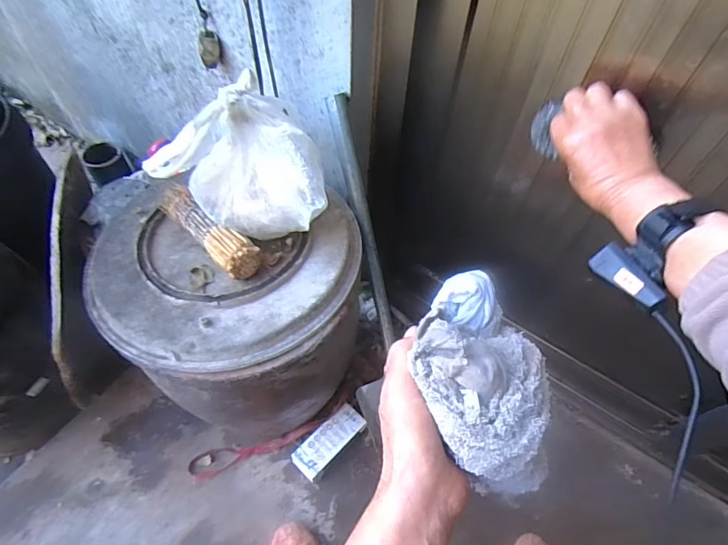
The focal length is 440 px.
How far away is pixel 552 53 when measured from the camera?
0.450 m

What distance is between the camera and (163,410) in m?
0.774

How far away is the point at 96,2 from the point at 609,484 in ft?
3.652

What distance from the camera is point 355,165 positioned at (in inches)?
21.37

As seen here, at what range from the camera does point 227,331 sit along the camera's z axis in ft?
1.468

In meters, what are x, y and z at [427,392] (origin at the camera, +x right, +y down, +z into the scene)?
(0.040, 0.076, 0.277)

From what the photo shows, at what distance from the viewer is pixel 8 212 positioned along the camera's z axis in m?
0.725

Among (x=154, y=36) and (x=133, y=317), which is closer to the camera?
(x=133, y=317)

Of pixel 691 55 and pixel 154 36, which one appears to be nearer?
pixel 691 55

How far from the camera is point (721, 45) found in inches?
14.58

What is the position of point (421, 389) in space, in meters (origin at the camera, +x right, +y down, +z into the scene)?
(0.037, 0.074, 0.279)

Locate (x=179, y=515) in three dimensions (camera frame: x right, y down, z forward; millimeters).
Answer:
(-288, 381, 690)

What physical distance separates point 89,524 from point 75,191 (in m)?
0.545

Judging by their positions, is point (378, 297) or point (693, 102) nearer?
point (693, 102)

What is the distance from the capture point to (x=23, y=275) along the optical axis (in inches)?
25.19

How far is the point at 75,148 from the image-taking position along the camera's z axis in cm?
109.2

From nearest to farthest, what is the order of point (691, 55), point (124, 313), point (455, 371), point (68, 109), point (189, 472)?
point (455, 371) → point (691, 55) → point (124, 313) → point (189, 472) → point (68, 109)

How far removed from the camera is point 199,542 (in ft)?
2.204

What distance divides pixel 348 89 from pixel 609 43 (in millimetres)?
266

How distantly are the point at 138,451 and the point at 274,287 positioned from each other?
18.64 inches

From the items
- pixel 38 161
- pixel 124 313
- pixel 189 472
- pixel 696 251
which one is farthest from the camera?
pixel 38 161

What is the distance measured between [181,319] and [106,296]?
3.63 inches

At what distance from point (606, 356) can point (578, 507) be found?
0.255 meters
